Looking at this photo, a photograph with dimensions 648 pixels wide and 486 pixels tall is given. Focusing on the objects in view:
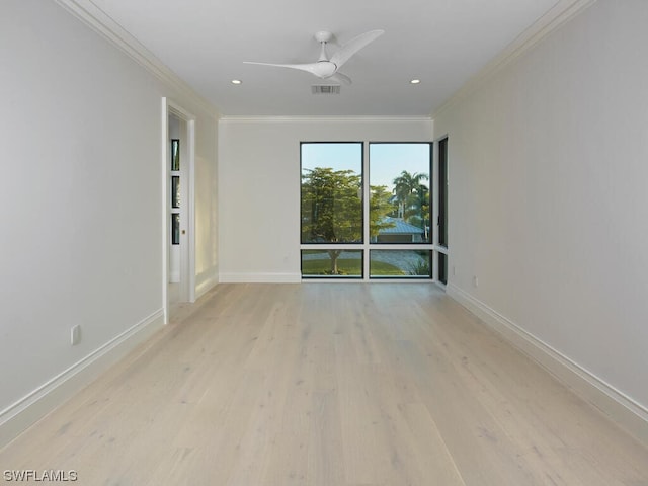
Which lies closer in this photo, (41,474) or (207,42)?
(41,474)

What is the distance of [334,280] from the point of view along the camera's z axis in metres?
6.37

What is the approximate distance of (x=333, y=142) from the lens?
6242 millimetres

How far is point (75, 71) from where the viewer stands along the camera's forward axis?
2.59m

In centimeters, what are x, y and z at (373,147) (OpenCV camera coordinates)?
(78, -152, 626)

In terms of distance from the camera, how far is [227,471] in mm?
1755

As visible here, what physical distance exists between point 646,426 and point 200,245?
482 cm

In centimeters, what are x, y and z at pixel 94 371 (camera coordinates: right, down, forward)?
(-161, 90, 278)

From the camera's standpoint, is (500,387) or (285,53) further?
(285,53)

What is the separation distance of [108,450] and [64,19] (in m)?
2.53

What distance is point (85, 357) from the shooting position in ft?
8.84

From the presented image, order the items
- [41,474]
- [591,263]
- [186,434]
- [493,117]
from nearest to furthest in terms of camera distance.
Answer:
[41,474] → [186,434] → [591,263] → [493,117]

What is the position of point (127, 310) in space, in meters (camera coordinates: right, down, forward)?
(-1.65, 0.56, 3.30)

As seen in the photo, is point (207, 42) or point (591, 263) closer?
point (591, 263)

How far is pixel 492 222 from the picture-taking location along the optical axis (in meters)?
3.92

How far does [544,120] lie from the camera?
296 cm

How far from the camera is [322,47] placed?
3166 mm

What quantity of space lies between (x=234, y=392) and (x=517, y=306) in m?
2.45

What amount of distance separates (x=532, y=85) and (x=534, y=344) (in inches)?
80.9

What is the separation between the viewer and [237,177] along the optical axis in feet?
20.4

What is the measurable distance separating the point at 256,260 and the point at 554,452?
4958 millimetres

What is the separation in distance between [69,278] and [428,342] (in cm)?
280

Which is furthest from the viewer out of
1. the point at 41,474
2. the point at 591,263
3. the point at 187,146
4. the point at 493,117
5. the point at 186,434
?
the point at 187,146
